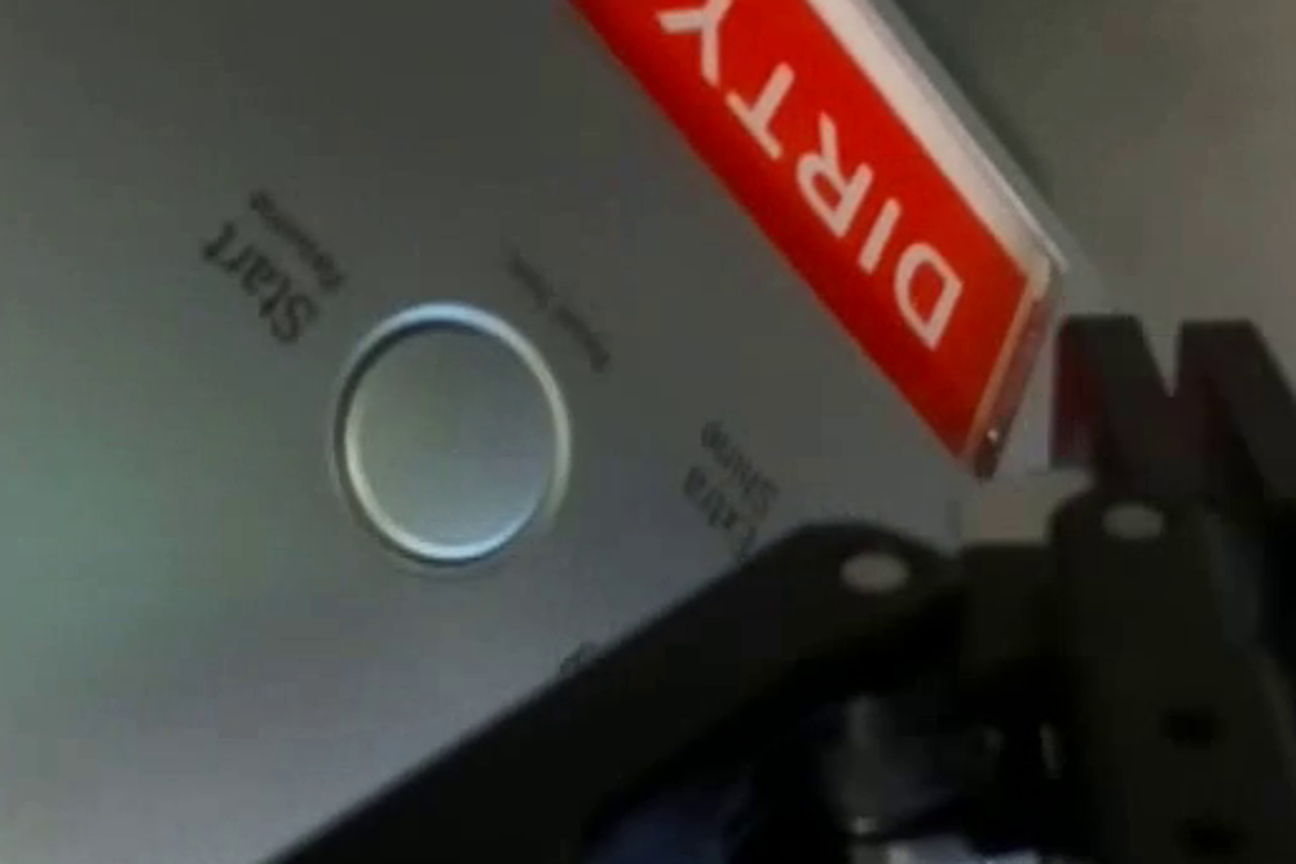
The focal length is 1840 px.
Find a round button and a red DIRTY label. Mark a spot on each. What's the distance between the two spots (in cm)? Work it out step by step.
Round button: at (450, 443), depth ≈ 15.8 cm
Red DIRTY label: at (815, 149), depth ≈ 21.2 cm
Difference in the image plane ≈ 4.1 cm
Depth difference = 21.2 - 15.8 = 5.4 cm
Distance = √(difference in the image plane² + depth difference²) = √(4.1² + 5.4²) = 6.8 cm
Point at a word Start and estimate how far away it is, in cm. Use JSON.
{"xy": [257, 282], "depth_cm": 15.0}
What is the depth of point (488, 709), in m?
0.155
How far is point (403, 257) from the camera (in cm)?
15.9
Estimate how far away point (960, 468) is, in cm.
20.4
